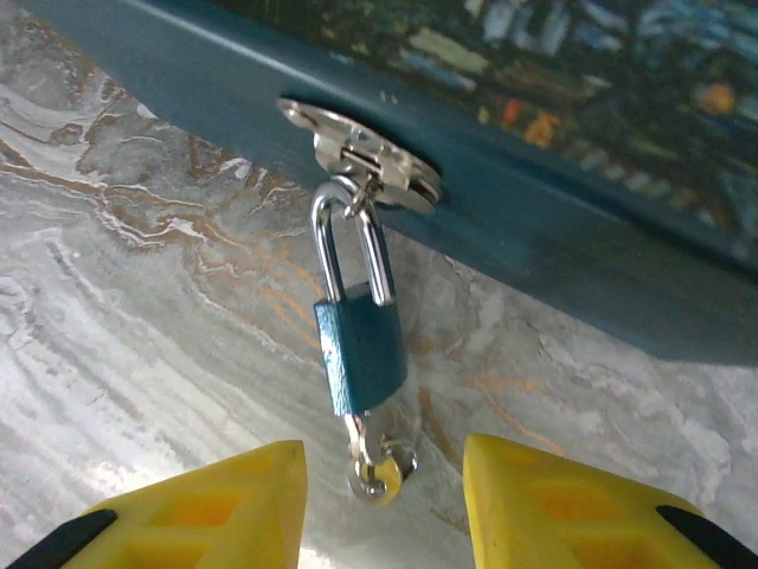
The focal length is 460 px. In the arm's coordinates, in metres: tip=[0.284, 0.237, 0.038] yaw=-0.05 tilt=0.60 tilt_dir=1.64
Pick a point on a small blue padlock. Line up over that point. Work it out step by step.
Small blue padlock: pixel (357, 319)
Where the gripper would land: (392, 439)
Offset right in the image ≈ -0.004 m
Offset up in the image ≈ 0.029 m
Image right, in the arm's axes = (cos(yaw), sin(yaw)) = (cos(-0.05), sin(-0.05)) = (0.999, -0.050)
Image up, in the arm's axes = (-sin(yaw), cos(yaw)) = (0.050, 0.999)
Move = offset right × image right + offset up × image up = -0.004 × (0.999, -0.050) + 0.029 × (0.050, 0.999) = (-0.003, 0.029) m
Goal = tip + move = (0.284, 0.237) + (-0.003, 0.029) = (0.281, 0.266) m
Length of the move = √((-0.003)² + 0.029²) = 0.029 m
Lined up already (within 0.02 m)? 0.029 ≥ 0.02, so no
